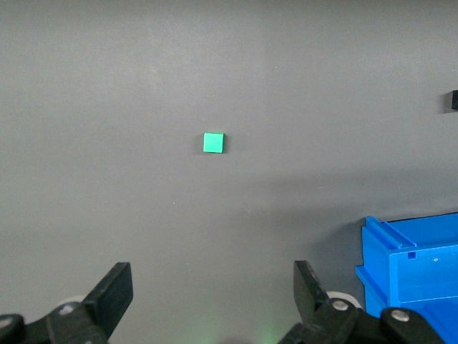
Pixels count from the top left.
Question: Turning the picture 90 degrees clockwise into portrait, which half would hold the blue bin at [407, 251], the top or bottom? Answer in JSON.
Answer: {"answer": "bottom"}

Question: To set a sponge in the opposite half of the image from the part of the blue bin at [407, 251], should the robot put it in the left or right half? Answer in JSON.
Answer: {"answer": "left"}

